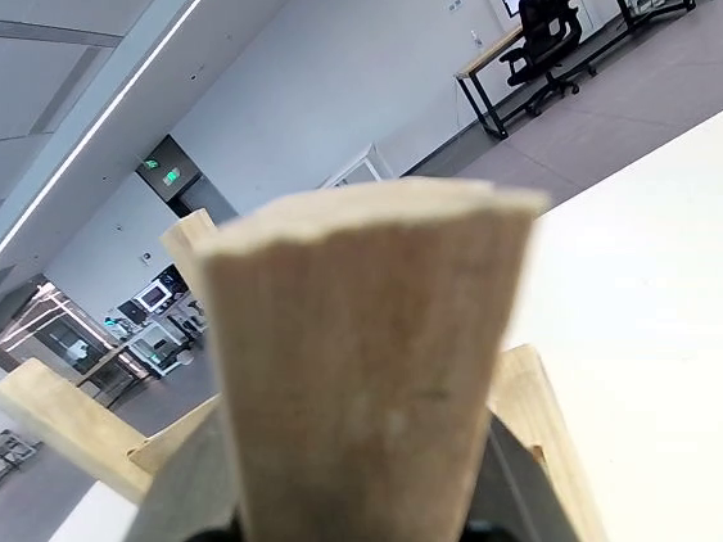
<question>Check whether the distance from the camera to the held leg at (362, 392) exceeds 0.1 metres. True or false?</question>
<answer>False</answer>
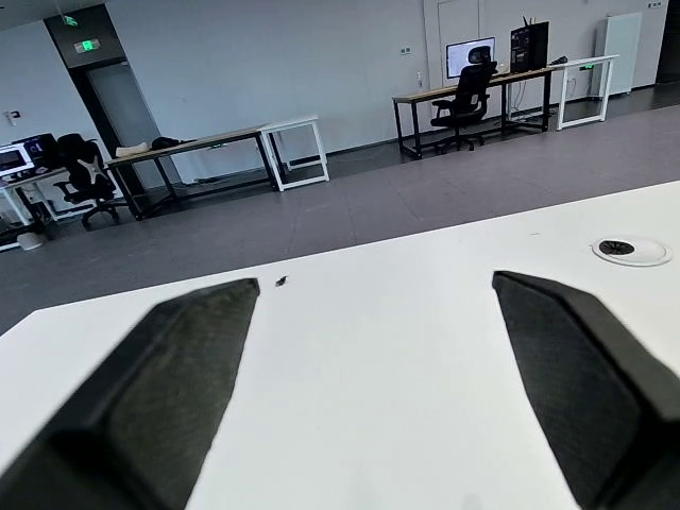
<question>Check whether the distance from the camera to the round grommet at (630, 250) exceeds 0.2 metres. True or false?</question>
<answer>True</answer>
